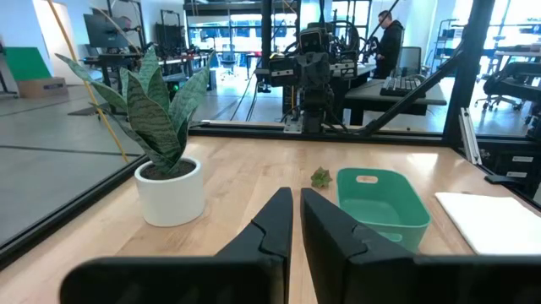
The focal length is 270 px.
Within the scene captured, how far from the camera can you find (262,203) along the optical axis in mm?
455

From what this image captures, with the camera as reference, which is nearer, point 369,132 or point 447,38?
point 369,132

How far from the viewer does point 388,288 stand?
4.3 cm

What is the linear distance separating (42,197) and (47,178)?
362mm

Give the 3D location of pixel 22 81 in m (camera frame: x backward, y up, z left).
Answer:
(-4.771, 1.291, 4.408)

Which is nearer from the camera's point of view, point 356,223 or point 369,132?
point 356,223

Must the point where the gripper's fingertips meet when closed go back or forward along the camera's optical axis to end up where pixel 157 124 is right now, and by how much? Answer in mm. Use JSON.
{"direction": "forward", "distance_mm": 229}

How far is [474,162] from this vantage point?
614 mm

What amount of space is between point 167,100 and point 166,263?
36.1 centimetres

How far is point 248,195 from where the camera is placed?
47.9 cm

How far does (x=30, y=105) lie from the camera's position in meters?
4.98

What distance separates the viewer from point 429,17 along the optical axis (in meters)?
4.08

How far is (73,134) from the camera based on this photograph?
342.7 centimetres

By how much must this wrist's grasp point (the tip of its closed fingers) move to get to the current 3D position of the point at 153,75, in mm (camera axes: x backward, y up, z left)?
(-224, 116, 156)

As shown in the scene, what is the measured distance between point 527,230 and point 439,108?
0.68 metres

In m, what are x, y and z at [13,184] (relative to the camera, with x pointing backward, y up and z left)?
(-2.211, -0.244, 2.112)

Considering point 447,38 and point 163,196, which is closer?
point 163,196

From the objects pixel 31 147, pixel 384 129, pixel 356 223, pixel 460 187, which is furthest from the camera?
pixel 31 147

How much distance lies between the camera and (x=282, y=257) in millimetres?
57

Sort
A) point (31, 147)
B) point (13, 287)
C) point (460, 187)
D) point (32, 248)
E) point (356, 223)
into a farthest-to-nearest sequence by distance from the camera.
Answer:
point (31, 147), point (460, 187), point (32, 248), point (13, 287), point (356, 223)

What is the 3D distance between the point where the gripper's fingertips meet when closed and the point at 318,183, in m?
0.40

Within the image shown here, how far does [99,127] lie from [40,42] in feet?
8.74

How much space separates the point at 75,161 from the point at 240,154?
2708mm

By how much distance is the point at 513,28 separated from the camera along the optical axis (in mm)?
3972

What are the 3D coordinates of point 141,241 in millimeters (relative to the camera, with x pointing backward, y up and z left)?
(-364, -116, 176)

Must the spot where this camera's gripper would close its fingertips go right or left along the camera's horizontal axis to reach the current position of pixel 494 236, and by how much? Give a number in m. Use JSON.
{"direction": "right", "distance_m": 0.291}

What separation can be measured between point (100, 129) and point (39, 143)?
0.67m
